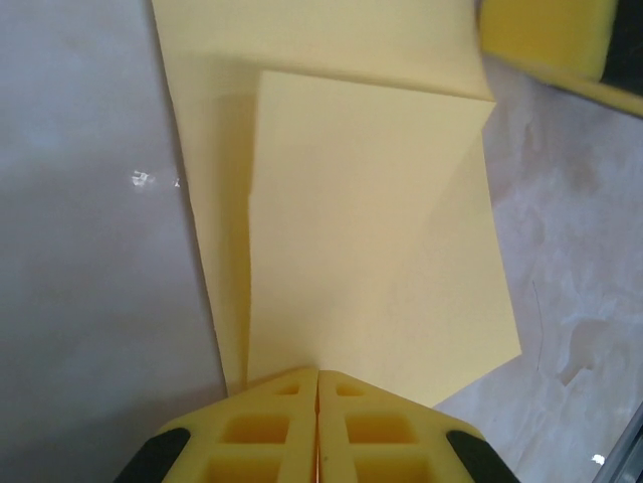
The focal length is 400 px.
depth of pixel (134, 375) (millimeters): 74
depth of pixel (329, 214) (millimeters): 95
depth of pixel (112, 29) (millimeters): 67
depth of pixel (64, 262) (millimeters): 66
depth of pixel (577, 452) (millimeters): 185
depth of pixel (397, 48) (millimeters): 103
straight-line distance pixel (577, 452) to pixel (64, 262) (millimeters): 225
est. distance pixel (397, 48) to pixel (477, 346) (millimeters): 97
